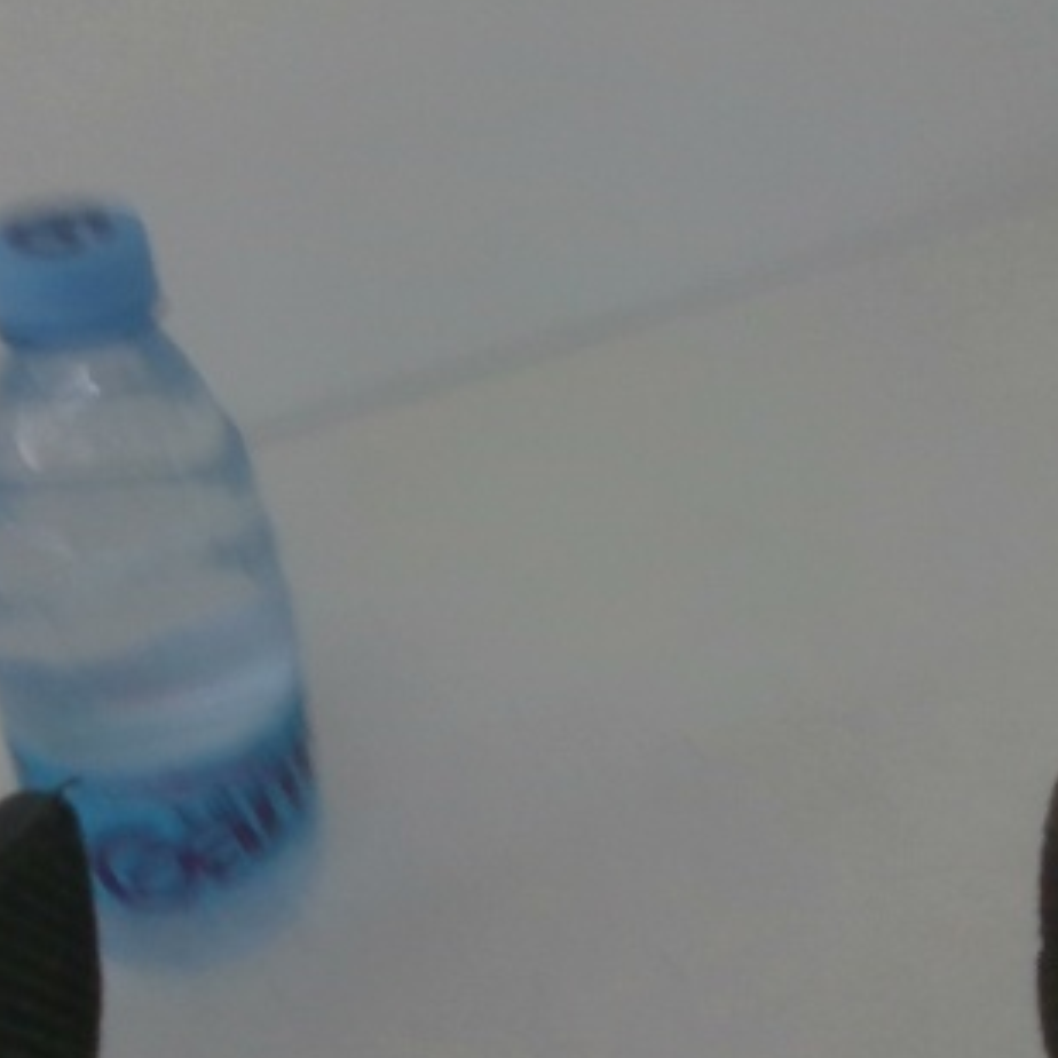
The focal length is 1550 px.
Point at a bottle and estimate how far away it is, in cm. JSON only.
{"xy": [142, 729], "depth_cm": 31.6}
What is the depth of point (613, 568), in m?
0.483
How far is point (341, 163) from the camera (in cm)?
53.2
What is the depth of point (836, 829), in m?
0.383
